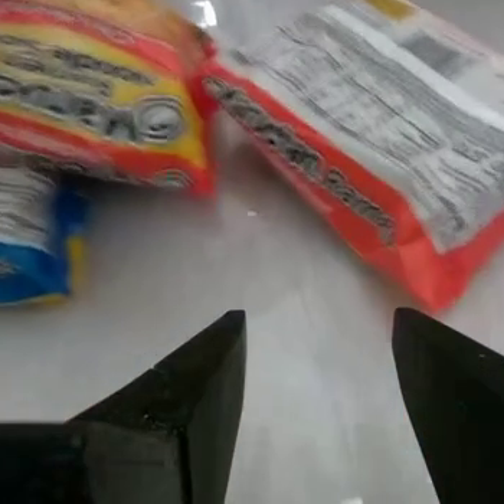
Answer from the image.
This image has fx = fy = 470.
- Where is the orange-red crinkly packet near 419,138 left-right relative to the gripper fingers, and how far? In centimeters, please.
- Right: 4.1 centimetres.
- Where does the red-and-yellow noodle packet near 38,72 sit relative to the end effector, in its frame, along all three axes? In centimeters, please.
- Left: 9.2 centimetres, up: 5.6 centimetres, forward: 7.5 centimetres.
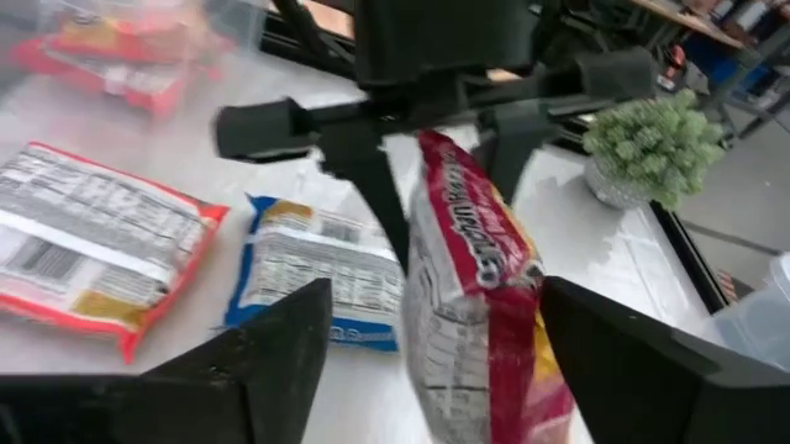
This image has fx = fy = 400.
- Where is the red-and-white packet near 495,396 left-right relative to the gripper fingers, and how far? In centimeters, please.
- Right: 1.7 centimetres.
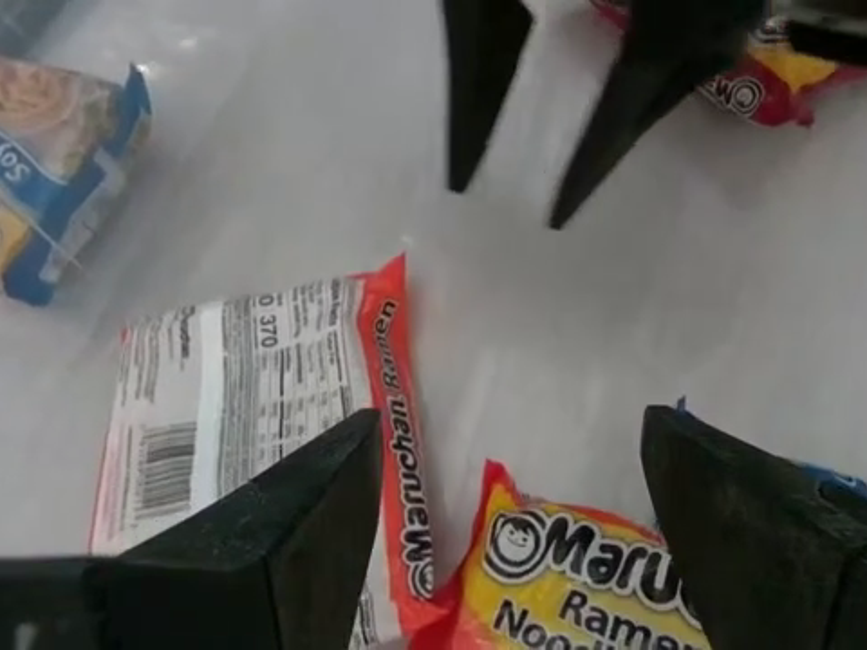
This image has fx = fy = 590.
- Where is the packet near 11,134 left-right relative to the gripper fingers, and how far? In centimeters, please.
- Left: 20.9 centimetres.
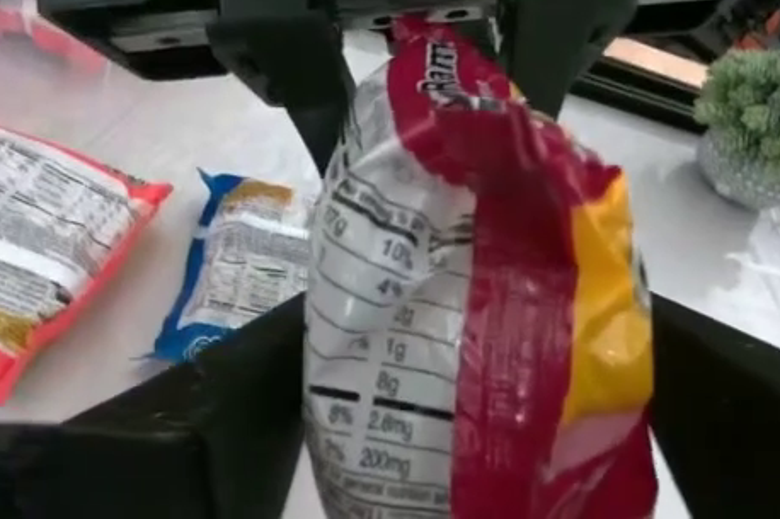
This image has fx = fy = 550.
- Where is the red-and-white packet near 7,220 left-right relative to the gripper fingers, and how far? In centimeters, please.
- Left: 18.2 centimetres.
